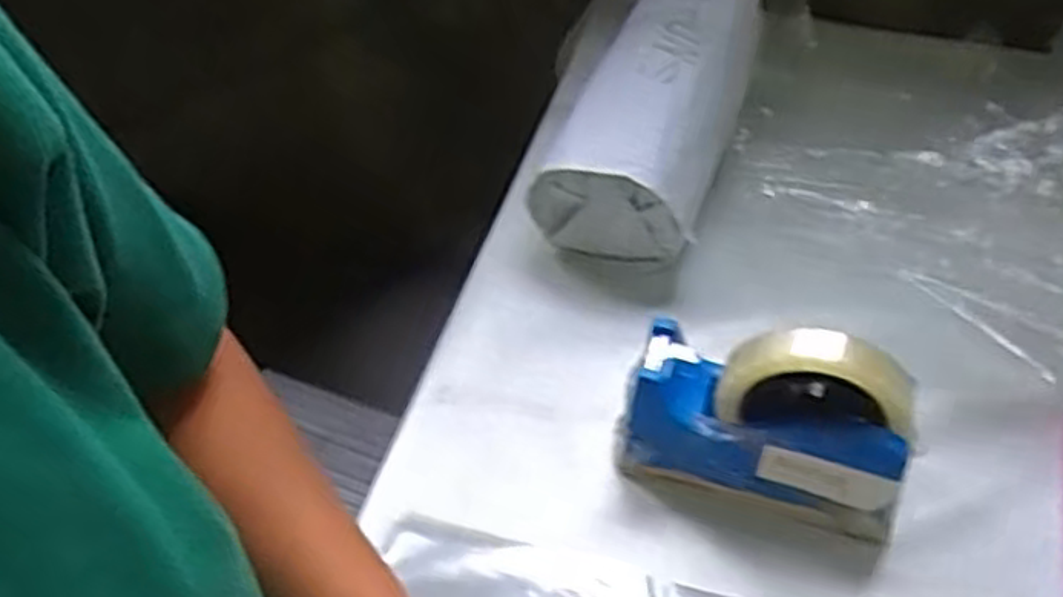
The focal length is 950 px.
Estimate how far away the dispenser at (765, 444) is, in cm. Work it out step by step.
Opposite edges: (630, 374), (912, 452)
True span ~ 16.0 cm
Span in the image = sqrt((912 - 630)**2 + (452 - 374)**2) = 293 px
Distance = focal length * true span / span in the image = 950 * 16.0 / 293 = 51.9 cm
